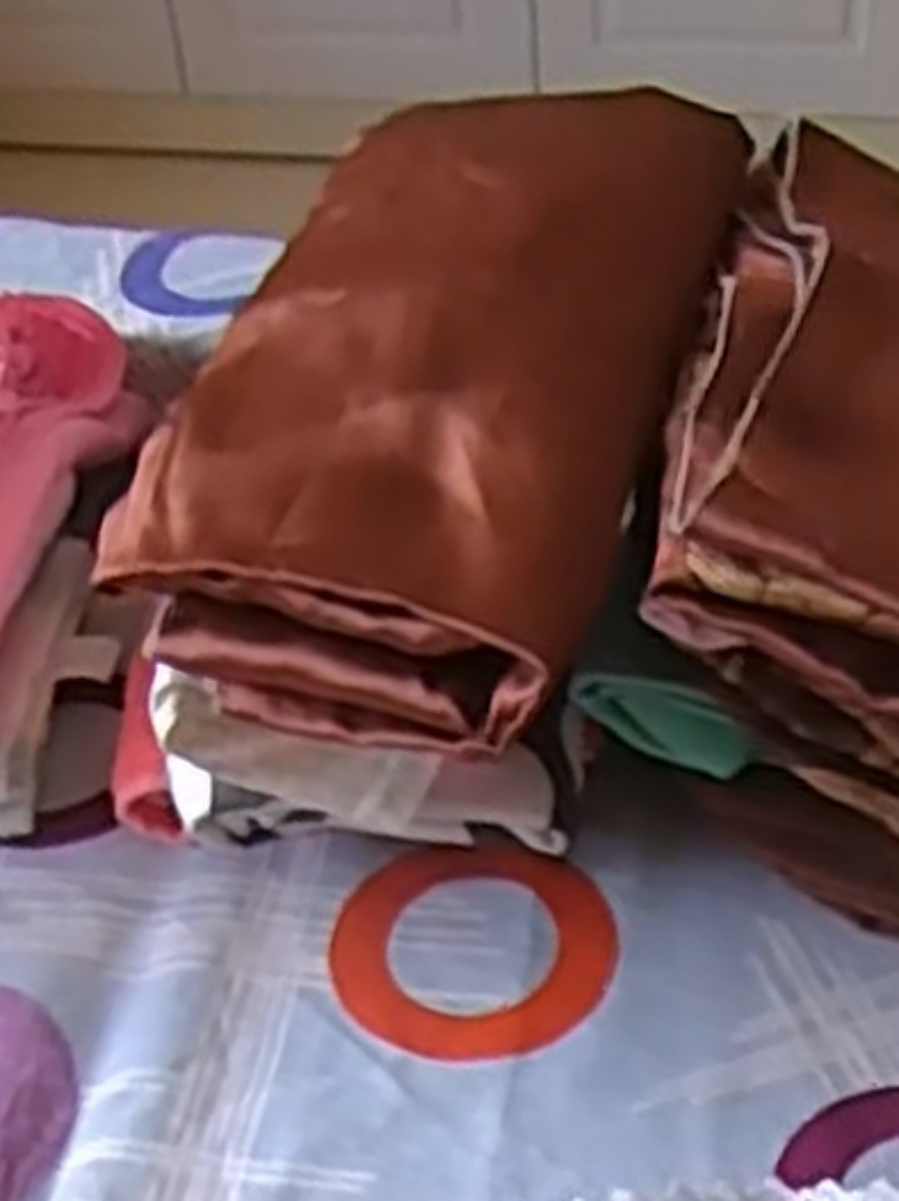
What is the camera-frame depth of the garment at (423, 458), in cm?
58.1
